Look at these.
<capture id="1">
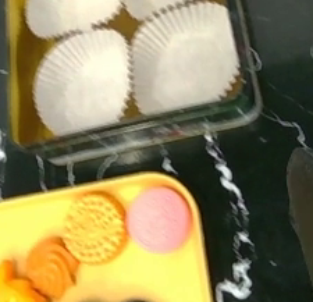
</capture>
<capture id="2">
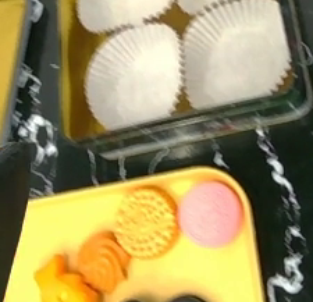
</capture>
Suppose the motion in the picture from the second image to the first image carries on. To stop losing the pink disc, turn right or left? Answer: left
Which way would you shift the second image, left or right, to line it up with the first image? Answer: left
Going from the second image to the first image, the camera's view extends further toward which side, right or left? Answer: right
